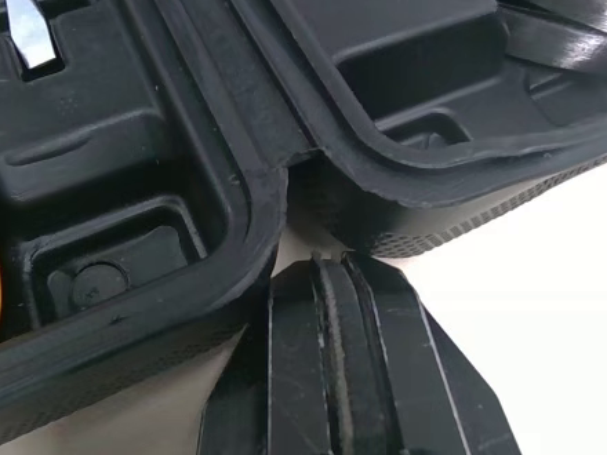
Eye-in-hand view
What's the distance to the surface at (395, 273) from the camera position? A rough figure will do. 8cm, roughly.
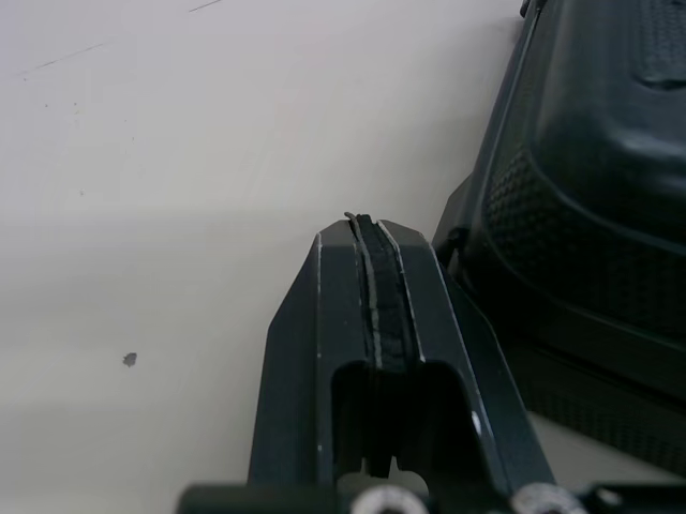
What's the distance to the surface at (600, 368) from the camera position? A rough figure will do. 6cm, roughly.
